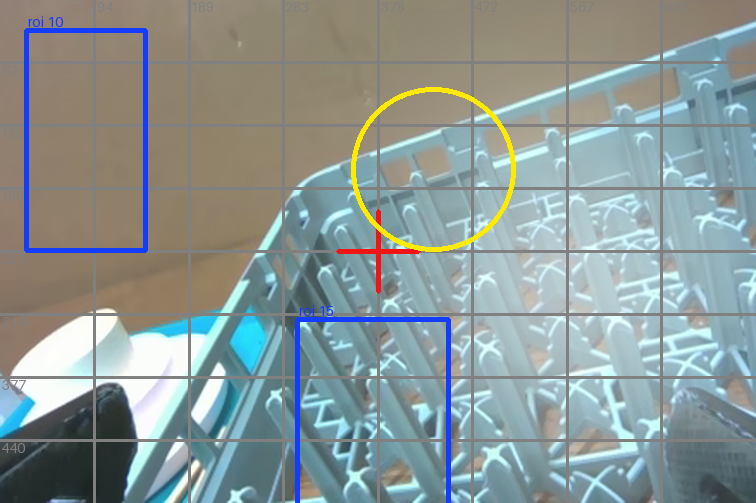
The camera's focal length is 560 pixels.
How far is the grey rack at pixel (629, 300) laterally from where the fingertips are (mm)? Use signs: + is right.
135
